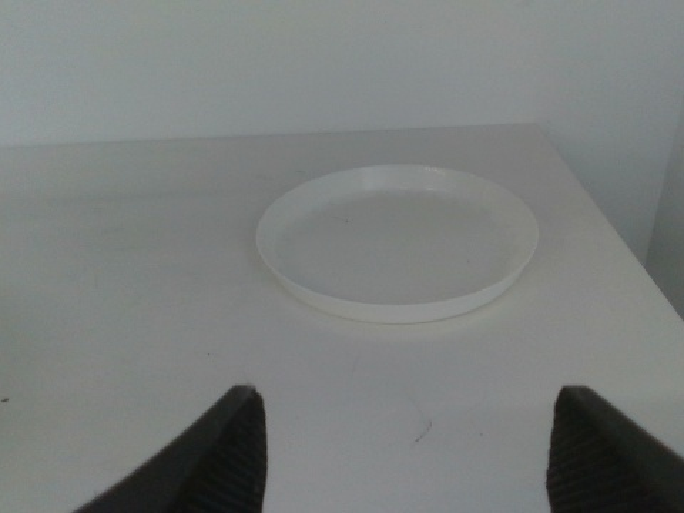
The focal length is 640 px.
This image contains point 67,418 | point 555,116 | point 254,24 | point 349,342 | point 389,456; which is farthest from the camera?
point 555,116

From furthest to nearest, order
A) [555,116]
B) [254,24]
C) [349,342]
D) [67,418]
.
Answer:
[555,116], [254,24], [349,342], [67,418]

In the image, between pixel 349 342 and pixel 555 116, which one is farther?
pixel 555 116

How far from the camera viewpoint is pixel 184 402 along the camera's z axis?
0.328 m

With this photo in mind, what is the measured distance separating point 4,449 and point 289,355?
0.142 m

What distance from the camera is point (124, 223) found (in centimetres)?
49.5

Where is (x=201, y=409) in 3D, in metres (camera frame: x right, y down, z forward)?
(-0.069, 0.076, 0.322)

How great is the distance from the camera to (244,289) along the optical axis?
0.409m

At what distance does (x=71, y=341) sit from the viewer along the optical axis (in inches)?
14.85

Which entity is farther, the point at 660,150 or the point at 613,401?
the point at 660,150

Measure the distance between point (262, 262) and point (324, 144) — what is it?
205 millimetres

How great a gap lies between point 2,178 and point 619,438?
0.595 metres

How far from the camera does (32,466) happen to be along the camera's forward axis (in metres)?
0.299

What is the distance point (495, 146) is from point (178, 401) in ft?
1.241

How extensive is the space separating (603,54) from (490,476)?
1.498ft

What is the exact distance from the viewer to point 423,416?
0.308m

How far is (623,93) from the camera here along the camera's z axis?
60.9 centimetres

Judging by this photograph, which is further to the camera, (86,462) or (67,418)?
(67,418)

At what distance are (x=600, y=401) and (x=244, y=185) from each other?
45.7 cm

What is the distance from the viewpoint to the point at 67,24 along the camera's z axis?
0.572m

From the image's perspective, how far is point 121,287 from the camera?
42.1 cm

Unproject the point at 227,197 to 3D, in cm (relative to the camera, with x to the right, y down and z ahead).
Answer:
(-9.2, -4.8, 52.2)

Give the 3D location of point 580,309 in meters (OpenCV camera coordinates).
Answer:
(0.138, 0.031, 0.369)
